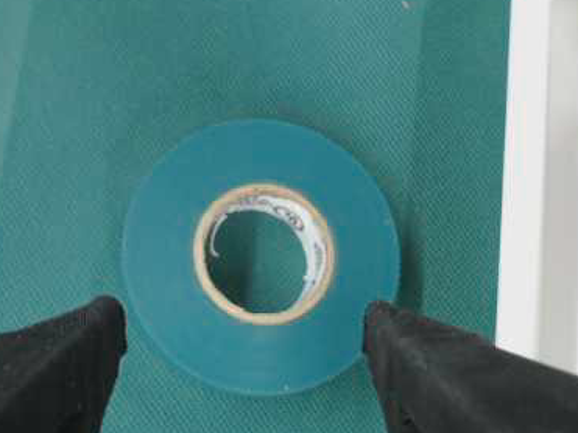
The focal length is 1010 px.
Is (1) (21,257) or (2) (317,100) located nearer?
(1) (21,257)

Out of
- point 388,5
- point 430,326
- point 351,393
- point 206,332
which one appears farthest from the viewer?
point 388,5

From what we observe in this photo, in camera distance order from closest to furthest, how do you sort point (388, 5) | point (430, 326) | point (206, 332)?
1. point (430, 326)
2. point (206, 332)
3. point (388, 5)

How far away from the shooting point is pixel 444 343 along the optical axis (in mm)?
126

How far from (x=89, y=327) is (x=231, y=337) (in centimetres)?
12.1

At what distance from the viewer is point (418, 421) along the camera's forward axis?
12.7cm

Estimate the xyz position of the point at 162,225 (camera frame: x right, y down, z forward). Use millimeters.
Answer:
(-32, 2, 253)

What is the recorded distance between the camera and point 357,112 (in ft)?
0.96

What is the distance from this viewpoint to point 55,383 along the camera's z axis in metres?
0.12

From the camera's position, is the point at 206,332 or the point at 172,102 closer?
the point at 206,332

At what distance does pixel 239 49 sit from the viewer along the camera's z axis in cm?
28.9

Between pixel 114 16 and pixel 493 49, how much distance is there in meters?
0.11

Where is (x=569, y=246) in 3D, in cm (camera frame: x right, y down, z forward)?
(8.1, 0.9, 29.5)

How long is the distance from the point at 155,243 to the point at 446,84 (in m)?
0.10

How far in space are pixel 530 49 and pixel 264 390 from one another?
11.0 cm

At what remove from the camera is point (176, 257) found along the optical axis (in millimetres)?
252

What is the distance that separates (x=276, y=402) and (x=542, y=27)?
4.72 inches

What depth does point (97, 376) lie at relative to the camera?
135mm

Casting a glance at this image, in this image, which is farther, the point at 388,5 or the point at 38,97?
the point at 388,5

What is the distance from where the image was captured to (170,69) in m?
0.28

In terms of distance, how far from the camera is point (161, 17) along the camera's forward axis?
28.6 cm

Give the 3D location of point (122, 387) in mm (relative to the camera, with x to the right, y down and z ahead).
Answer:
(-43, 44, 260)

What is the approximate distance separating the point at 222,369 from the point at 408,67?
108 mm
